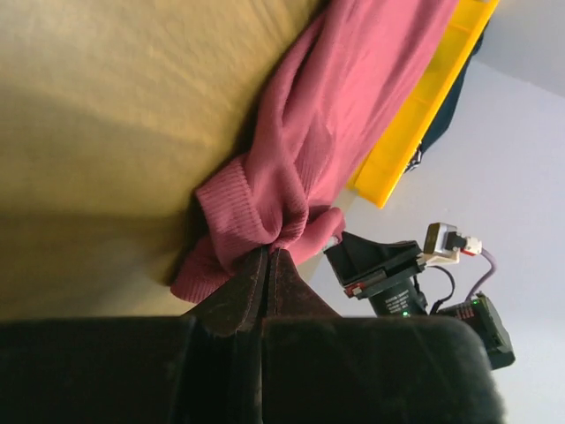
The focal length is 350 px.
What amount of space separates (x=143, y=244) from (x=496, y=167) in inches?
32.84

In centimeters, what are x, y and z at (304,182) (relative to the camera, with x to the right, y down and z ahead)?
(0.9, -1.6, 16.4)

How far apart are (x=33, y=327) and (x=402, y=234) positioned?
841 mm

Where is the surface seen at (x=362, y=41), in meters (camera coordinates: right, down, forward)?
(0.041, -0.093, 0.181)

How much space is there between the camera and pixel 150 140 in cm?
9.1

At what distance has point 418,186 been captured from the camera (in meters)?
0.803

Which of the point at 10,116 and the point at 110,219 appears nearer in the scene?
the point at 10,116

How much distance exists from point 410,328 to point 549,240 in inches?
35.32

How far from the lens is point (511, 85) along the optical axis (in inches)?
29.23

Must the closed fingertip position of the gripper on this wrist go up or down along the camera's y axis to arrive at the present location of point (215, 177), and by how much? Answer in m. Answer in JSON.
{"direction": "up", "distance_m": 0.031}

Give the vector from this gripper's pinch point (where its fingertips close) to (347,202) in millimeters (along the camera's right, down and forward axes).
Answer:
(132, -45, 549)

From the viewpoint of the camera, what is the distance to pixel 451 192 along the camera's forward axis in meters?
0.785

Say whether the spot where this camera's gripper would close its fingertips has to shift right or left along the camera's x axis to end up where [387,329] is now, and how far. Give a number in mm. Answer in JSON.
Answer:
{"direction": "right", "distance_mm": 16}

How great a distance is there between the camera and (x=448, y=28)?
54.8 cm

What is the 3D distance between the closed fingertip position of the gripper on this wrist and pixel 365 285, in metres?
0.276

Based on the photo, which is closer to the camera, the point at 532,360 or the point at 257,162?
the point at 257,162

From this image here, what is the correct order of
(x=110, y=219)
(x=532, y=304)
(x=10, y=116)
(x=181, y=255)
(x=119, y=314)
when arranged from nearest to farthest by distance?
(x=10, y=116) < (x=110, y=219) < (x=119, y=314) < (x=181, y=255) < (x=532, y=304)

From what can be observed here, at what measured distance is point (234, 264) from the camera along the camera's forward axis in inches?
5.42

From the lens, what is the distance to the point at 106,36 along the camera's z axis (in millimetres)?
66

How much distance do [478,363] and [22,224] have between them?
0.082 meters

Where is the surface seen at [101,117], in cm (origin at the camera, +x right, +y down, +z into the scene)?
(-4.0, -2.2, 7.4)

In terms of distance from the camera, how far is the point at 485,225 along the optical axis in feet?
2.522

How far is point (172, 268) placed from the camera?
142mm

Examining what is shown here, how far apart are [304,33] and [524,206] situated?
0.800 meters

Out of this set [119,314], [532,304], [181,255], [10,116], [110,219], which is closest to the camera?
[10,116]

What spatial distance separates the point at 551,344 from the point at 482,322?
0.554 meters

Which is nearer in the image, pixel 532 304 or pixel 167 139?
pixel 167 139
